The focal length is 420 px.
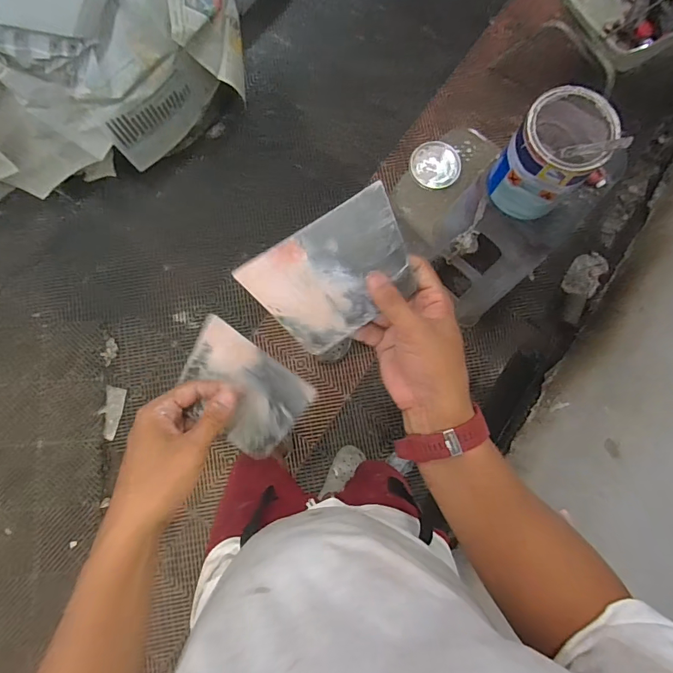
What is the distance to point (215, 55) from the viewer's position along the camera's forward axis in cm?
130.1

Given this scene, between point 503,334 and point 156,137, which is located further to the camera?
point 503,334

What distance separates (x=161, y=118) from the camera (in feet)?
4.197

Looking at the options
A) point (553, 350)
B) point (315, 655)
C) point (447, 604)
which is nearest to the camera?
point (315, 655)

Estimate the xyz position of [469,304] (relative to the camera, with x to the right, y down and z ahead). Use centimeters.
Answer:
(44.4, -10.8, 138.9)

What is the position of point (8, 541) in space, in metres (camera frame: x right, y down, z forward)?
(-1.017, 0.636, 1.291)

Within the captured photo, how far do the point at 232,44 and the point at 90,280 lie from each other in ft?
3.016

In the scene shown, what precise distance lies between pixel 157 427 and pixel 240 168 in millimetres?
1462

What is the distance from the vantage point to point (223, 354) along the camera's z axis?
1.434ft

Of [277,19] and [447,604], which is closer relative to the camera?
[447,604]

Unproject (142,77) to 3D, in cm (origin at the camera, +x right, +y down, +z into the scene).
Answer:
(-53.4, -71.1, 114.1)

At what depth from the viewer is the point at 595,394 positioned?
121.4cm

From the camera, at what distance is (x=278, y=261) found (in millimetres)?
357

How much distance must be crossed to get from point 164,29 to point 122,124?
0.949ft

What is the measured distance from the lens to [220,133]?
5.163ft

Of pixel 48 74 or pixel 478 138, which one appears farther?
pixel 478 138

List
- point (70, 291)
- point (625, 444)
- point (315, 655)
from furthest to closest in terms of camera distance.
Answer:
1. point (70, 291)
2. point (625, 444)
3. point (315, 655)

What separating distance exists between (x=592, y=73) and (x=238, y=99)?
120.0cm

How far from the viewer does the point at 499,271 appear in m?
1.117

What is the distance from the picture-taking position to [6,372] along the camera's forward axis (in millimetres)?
1430

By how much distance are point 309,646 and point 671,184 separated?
6.607ft

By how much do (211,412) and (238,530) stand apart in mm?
327

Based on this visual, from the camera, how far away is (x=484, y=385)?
156.3cm
